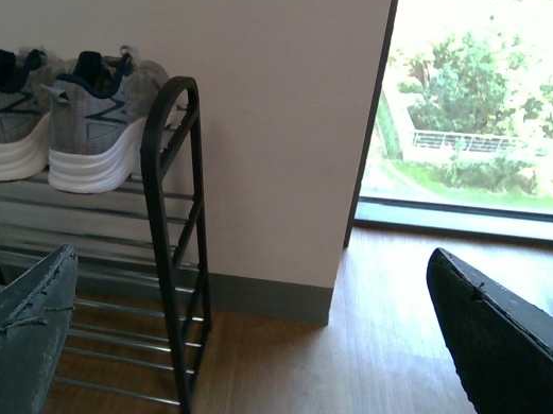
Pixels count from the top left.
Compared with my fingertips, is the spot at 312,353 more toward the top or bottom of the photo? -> bottom
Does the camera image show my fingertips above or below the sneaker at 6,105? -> below
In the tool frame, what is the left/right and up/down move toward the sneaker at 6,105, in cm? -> left: 22.7, down: 9.6
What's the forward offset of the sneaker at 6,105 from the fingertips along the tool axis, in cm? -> 33.0
